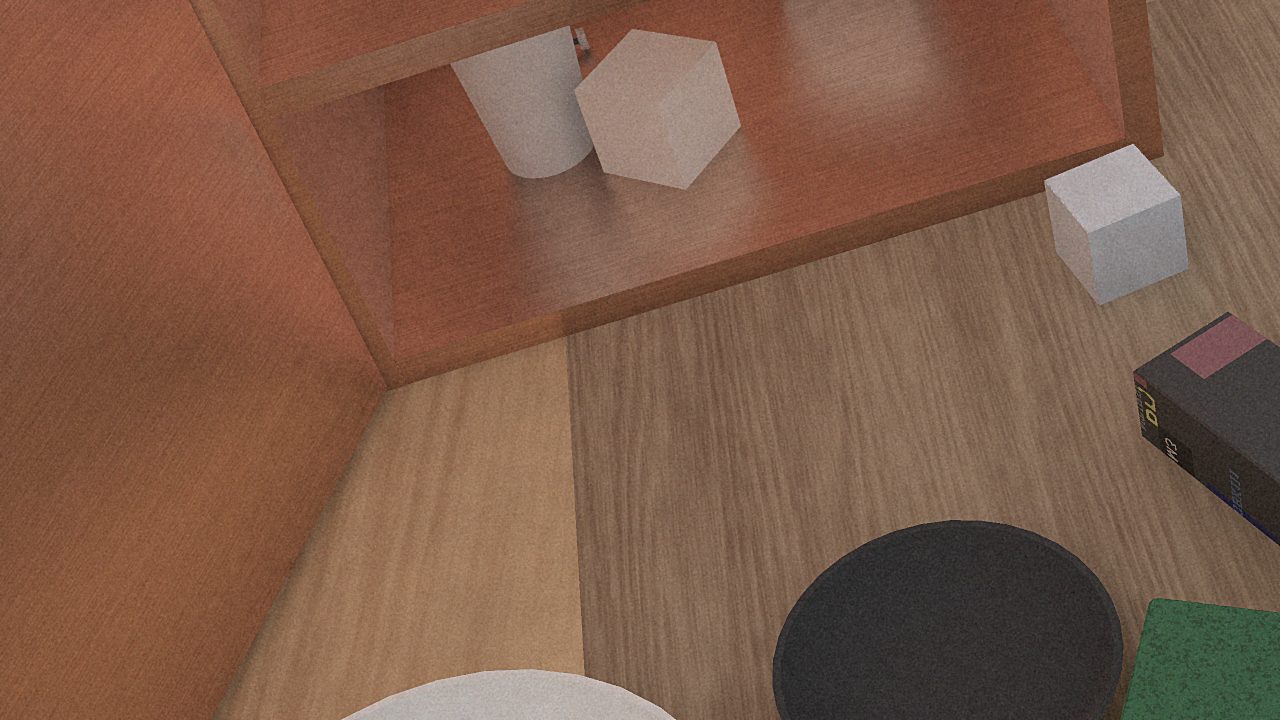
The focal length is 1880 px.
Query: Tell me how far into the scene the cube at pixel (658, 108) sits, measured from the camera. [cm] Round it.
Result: 86 centimetres.
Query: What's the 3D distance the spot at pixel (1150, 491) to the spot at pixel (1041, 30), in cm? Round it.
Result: 29 centimetres.
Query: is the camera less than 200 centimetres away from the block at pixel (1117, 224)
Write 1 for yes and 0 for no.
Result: 1
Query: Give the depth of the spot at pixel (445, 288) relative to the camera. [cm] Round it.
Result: 88 centimetres.
